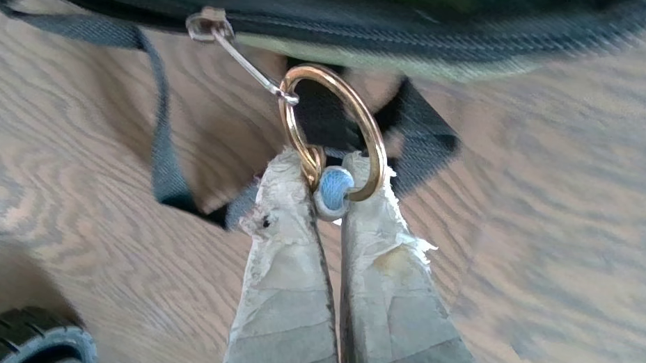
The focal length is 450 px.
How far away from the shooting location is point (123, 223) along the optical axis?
0.38 meters

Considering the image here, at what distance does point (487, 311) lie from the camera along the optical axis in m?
0.27

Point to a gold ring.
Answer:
(369, 124)

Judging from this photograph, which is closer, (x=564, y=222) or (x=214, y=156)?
(x=564, y=222)

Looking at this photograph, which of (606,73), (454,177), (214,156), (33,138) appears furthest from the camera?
(33,138)

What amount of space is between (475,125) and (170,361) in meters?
0.33

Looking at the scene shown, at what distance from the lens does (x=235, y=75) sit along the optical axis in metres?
0.29

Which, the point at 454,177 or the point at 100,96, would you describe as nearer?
the point at 454,177

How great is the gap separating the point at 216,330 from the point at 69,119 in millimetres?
217

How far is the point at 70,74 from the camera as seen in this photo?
354 millimetres

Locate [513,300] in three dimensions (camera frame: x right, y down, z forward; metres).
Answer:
(0.108, 0.068, 0.263)

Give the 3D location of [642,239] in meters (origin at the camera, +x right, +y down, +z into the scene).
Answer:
(0.156, 0.029, 0.231)

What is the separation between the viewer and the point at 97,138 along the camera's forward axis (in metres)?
0.36

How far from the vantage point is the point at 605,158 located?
9.02 inches

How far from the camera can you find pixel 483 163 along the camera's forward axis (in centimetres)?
25.1

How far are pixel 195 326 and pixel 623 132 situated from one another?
12.74 inches

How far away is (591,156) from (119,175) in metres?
0.33

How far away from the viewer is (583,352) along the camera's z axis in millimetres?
254
